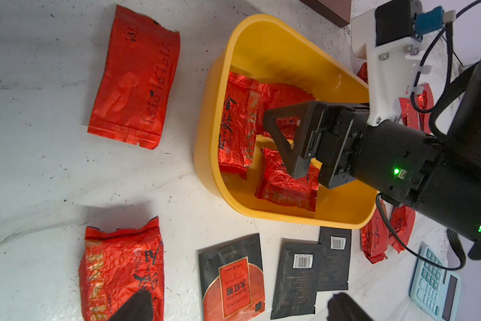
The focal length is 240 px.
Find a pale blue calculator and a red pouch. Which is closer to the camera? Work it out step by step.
Pale blue calculator: at (434, 292), depth ≈ 53.8 cm
Red pouch: at (128, 114), depth ≈ 19.8 cm
Depths: 19.8 < 53.8
Answer: red pouch
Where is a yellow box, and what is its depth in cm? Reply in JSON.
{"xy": [267, 53], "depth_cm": 25.0}
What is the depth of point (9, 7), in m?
0.16
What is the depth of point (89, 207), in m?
0.19
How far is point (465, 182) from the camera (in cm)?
16.2
